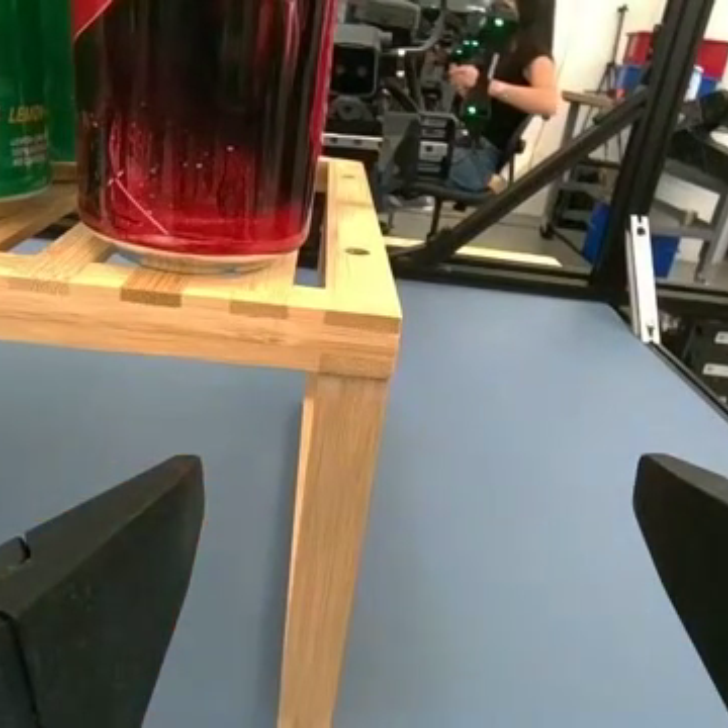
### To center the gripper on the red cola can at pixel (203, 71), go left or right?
left

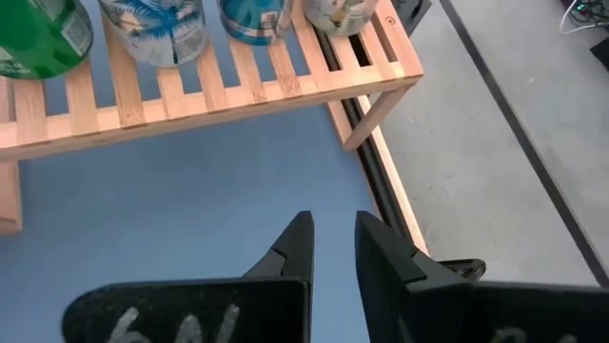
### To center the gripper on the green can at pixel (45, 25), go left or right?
left

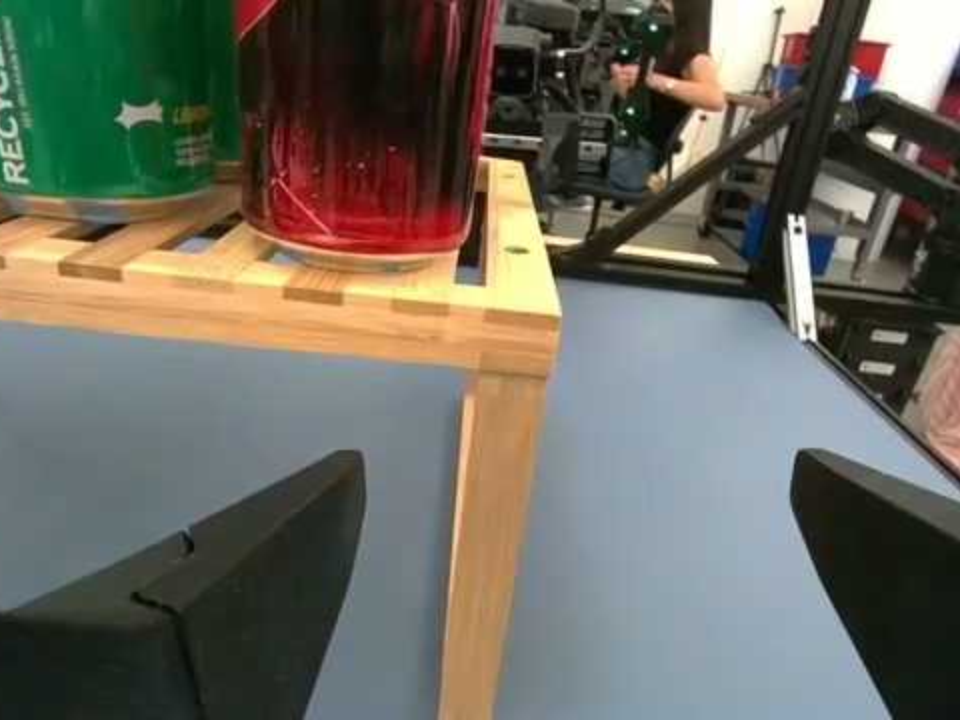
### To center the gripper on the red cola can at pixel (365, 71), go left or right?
left

